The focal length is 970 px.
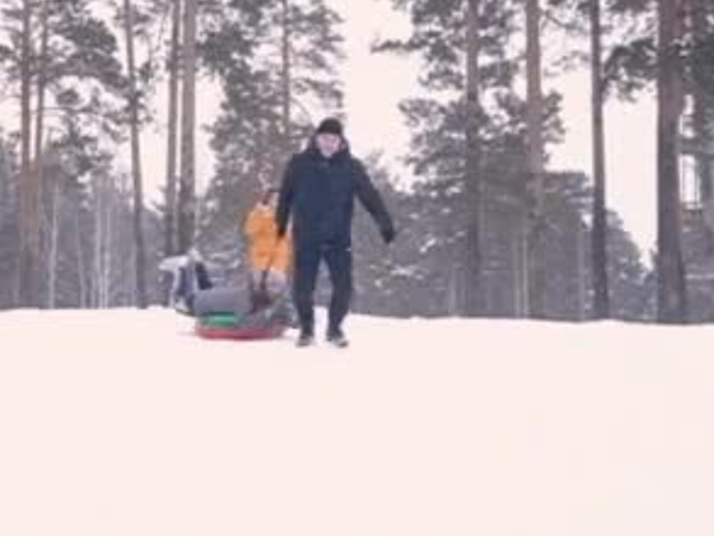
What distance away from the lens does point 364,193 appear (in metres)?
8.45

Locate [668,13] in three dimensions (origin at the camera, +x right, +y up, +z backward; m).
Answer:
(5.49, 4.48, -16.83)

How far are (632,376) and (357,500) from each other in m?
2.92

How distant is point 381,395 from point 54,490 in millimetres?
2326

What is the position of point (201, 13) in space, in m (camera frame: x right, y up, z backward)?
(-3.55, 5.78, -21.65)

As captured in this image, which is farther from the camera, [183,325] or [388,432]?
[183,325]

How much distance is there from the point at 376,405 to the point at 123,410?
1533 millimetres

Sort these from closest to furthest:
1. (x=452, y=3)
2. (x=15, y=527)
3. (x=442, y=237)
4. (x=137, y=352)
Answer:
1. (x=15, y=527)
2. (x=137, y=352)
3. (x=452, y=3)
4. (x=442, y=237)

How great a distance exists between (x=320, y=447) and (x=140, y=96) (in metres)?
21.1

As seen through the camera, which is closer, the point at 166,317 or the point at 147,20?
the point at 166,317

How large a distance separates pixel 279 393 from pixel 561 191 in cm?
3740

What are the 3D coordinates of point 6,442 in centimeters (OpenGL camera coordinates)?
(-187, -92, -517)

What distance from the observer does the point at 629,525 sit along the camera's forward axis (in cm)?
430

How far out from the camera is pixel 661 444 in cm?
520

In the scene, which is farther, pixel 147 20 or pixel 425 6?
pixel 147 20

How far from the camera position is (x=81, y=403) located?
19.7ft

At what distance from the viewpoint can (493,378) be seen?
6737mm

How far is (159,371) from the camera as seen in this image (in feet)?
23.2

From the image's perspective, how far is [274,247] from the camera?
10.2 meters

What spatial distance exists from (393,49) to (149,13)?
20.9 feet

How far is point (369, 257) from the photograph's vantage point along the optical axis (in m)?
54.4

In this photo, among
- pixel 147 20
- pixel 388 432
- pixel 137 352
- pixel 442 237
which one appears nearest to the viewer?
pixel 388 432

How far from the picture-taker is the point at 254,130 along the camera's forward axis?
2718 cm
